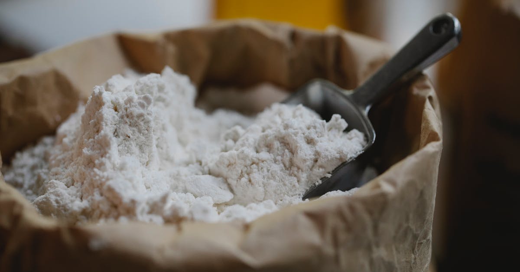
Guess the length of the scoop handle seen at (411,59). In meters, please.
around 0.095 m
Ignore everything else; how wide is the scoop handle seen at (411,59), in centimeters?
2.2 cm or so.
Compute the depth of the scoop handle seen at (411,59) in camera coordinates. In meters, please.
The camera is 0.473 m from the scoop handle seen at (411,59).
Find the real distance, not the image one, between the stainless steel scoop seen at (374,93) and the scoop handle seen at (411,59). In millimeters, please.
It comes to 37 mm.
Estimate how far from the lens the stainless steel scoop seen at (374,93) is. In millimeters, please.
Depth: 487 mm.
